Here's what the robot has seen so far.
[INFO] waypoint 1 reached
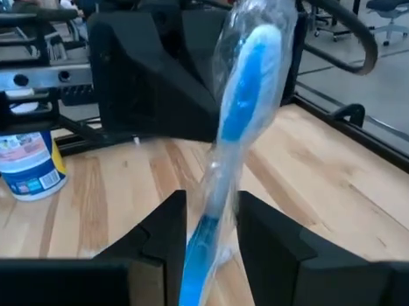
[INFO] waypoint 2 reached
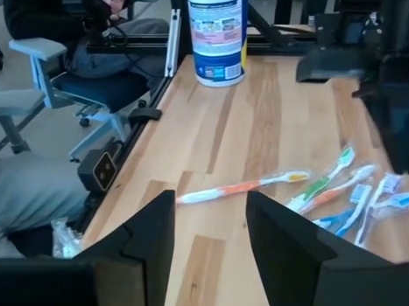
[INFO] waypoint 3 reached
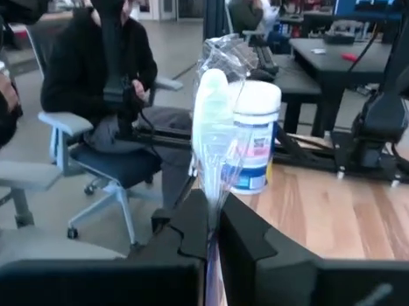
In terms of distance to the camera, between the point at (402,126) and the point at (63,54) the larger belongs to the point at (63,54).
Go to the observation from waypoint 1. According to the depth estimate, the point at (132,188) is 52 cm from the camera.
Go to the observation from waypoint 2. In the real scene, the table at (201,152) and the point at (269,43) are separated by 36 cm, point to point.
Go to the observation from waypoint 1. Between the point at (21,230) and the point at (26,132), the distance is 39 cm.
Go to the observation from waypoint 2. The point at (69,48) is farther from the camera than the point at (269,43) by 55 cm.
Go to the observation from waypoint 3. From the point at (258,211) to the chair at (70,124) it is 85 cm.
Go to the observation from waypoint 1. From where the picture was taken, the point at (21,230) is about 45 cm away.
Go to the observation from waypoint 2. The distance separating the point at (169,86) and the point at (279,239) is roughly 56 cm.
